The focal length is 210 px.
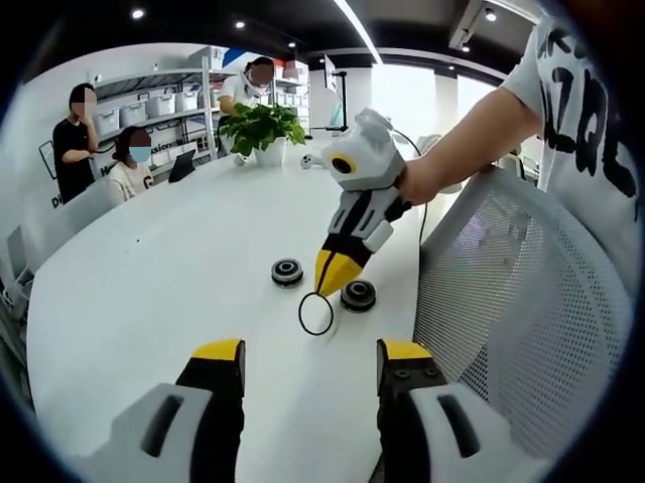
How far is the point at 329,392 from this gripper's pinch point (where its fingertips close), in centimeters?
8.9

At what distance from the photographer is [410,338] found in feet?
0.674

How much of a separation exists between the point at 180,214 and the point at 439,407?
2.118 ft

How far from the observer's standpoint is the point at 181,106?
151.9 centimetres

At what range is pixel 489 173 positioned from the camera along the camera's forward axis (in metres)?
0.229

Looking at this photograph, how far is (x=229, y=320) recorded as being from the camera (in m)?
0.232

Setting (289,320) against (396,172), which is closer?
(396,172)

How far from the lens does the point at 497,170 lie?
211 mm

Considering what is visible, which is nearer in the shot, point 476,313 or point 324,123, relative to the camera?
point 476,313

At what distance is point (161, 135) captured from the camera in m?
1.852

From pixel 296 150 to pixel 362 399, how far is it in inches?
50.42

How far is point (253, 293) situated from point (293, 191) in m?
0.376

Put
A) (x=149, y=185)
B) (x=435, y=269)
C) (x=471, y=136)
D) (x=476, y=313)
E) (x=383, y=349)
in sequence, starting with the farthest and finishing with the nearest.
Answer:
(x=149, y=185), (x=435, y=269), (x=471, y=136), (x=476, y=313), (x=383, y=349)

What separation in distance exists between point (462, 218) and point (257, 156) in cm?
82.7

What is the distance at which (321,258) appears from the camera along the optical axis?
231mm

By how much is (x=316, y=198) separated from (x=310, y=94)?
5198mm

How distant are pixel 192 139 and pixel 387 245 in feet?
9.751

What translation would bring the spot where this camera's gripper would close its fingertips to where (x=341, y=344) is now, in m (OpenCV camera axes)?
(0.018, 0.044, 0.091)

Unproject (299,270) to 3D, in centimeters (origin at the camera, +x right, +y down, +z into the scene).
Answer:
(-2.7, 3.1, 27.9)

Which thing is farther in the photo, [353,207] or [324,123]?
[324,123]

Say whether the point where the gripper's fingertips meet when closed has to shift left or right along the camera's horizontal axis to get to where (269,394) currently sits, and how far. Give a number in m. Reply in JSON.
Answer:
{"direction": "left", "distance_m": 0.051}

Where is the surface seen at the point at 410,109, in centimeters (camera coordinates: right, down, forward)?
(209.5, -319.2, 391.1)

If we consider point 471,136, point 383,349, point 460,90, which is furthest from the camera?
point 460,90

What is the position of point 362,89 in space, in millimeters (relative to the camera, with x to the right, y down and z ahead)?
(997, -3761, 4037)

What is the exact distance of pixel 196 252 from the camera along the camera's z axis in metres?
0.353

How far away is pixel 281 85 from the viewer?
10.390 feet

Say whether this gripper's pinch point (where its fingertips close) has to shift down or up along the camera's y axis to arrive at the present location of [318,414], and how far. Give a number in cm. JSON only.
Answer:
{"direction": "down", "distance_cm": 8.9}
